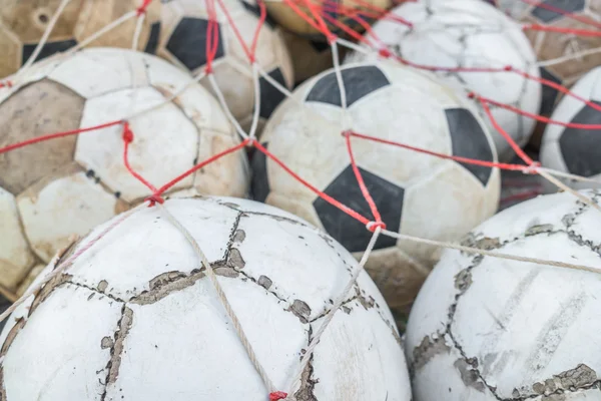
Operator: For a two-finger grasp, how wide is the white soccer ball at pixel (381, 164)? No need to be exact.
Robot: 21 cm or so.
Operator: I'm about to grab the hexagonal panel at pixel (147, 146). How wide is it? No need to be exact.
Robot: About 10 cm across.
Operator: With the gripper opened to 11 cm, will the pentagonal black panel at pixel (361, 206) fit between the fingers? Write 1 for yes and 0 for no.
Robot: 1
